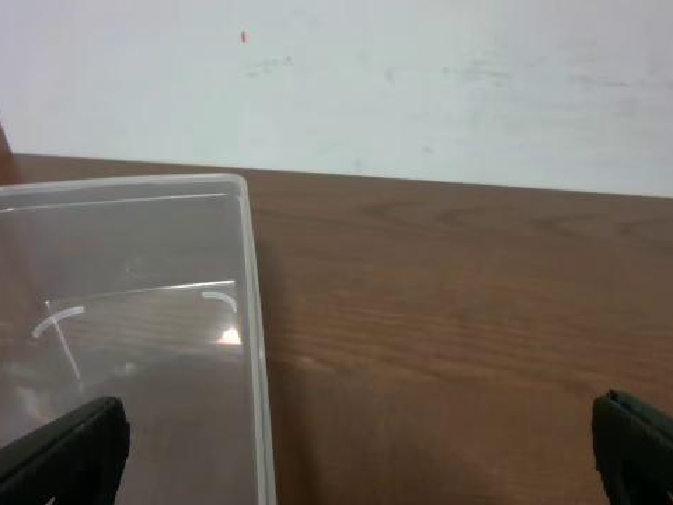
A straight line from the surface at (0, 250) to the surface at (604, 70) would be 60.8 cm long.
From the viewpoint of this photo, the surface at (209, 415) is 29.4 cm away.
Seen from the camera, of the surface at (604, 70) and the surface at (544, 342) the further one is the surface at (604, 70).
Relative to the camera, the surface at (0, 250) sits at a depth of 36.2 cm.
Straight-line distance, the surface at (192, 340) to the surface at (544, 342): 27.0 cm.
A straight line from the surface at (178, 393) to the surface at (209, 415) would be 3.1 cm long.
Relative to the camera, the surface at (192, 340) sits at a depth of 35.3 cm.
